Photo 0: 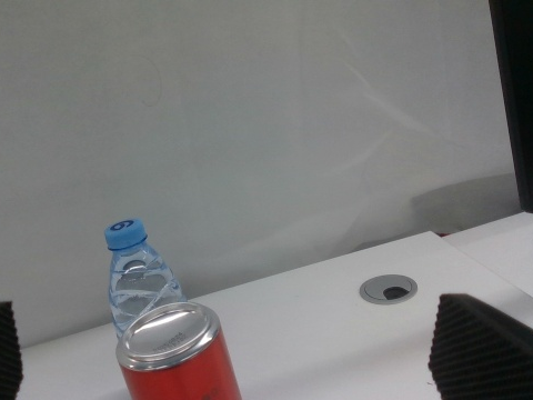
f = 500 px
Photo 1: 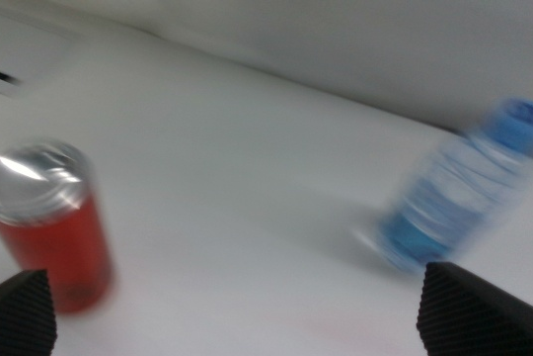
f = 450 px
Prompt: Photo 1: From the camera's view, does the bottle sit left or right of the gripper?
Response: Right.

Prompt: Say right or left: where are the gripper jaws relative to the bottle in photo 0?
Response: Right.

